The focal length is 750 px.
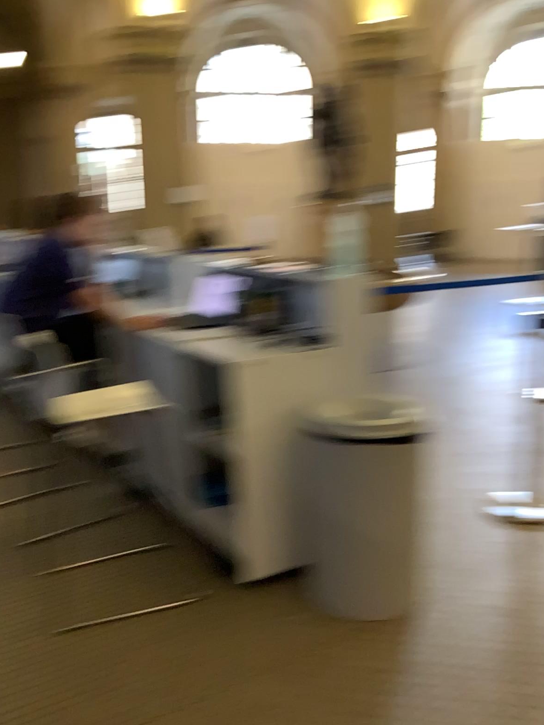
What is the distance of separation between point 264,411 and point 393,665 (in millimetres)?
985

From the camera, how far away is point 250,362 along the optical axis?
2813mm

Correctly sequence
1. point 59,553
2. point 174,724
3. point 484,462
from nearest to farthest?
1. point 174,724
2. point 59,553
3. point 484,462

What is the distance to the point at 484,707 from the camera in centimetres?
217

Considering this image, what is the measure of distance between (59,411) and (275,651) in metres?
1.10

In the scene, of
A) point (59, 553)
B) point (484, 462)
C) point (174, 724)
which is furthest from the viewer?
point (484, 462)

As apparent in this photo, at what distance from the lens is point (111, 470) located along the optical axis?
161 inches

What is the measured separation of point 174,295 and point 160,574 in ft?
6.02

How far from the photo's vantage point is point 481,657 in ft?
7.88

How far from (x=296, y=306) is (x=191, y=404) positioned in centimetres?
68

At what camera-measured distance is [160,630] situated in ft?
8.52

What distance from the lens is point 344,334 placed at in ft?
9.92

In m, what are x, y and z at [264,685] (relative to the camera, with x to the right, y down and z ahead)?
(-0.02, 0.99, 2.29)

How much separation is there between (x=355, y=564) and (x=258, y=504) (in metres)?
0.44

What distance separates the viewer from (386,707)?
218 centimetres

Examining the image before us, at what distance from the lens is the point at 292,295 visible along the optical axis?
359 centimetres

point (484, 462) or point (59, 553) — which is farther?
point (484, 462)

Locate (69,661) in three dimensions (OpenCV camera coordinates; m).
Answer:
(-0.65, 0.97, 2.43)

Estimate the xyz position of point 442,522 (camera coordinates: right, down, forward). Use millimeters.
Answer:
(792, 743, 3434)

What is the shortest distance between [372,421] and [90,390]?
1.10 metres

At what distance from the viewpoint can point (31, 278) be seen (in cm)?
326

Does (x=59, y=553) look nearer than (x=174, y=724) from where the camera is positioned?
No
